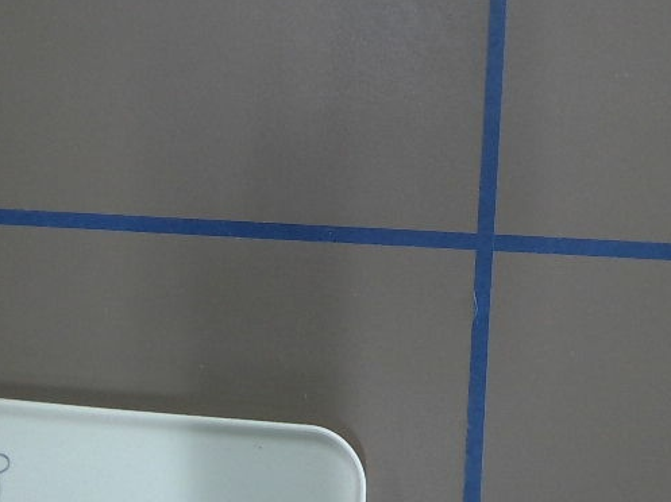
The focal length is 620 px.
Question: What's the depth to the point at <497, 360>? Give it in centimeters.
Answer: 36.8

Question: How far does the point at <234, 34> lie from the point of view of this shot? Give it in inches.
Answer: 15.4

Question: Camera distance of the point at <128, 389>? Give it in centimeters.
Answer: 38.2

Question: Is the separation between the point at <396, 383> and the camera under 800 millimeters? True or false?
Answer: True.

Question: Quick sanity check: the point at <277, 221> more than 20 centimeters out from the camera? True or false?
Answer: True.

